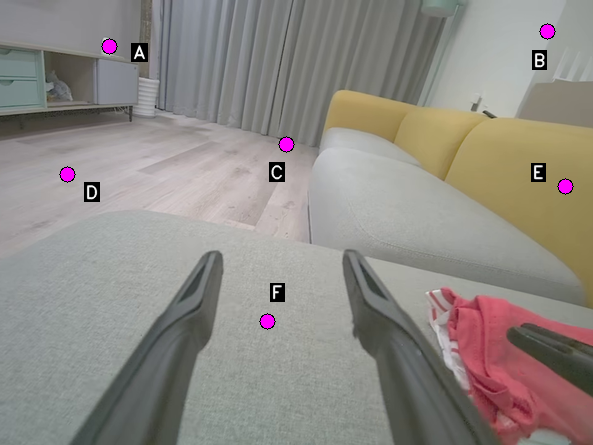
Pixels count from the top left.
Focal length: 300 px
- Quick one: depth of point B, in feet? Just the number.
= 5.2
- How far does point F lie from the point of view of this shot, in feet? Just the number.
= 0.9
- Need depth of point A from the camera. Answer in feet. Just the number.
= 7.8
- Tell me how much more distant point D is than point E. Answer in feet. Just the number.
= 1.5
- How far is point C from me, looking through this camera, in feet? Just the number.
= 10.9
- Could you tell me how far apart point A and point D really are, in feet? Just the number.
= 5.5
